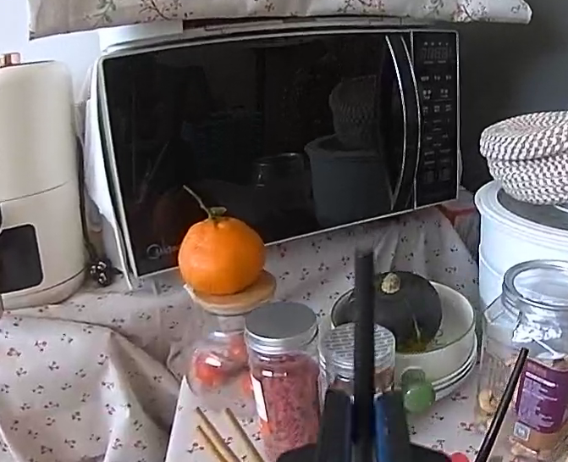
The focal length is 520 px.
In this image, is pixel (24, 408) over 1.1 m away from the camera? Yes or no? No.
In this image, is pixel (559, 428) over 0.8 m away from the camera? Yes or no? No.
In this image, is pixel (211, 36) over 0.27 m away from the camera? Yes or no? Yes.
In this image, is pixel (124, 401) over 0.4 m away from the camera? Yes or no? Yes.
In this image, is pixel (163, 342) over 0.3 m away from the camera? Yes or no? Yes.
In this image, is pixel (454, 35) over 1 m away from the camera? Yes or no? No.
